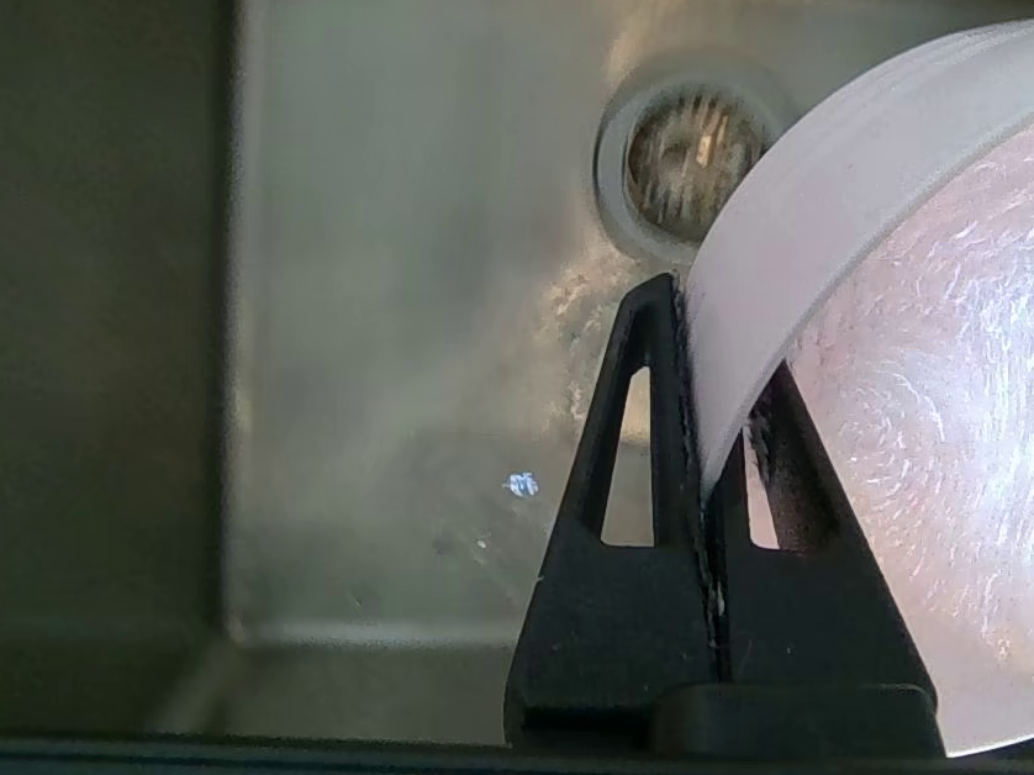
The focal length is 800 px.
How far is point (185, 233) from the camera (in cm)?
34.4
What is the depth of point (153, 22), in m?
0.294
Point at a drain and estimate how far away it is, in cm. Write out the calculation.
Pixel: (701, 112)
Edge pixels: (611, 235), (736, 63)
Span in pixels = sqrt((736 - 611)^2 + (235 - 63)^2) = 213 px
True span ≈ 11.6 cm
Depth = focal length * true span / span in pixels = 800 * 11.6 / 213 = 43.6 cm
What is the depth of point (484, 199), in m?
0.428
